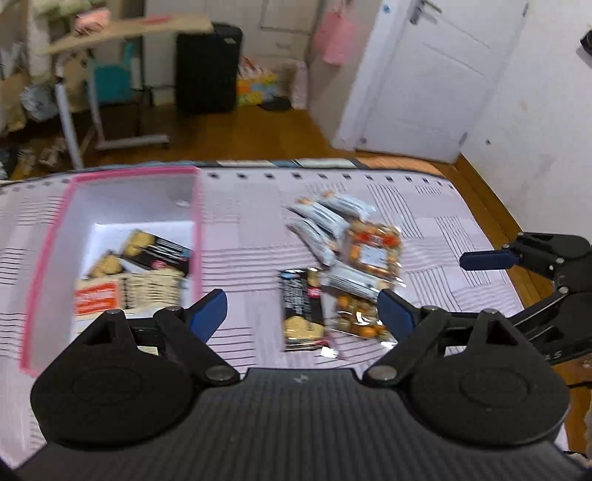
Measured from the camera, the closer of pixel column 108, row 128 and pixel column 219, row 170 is pixel column 219, row 170.
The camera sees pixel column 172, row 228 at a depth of 411mm.
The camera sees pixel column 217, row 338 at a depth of 318mm.
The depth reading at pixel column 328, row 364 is 320mm.
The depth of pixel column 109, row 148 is 1098mm.
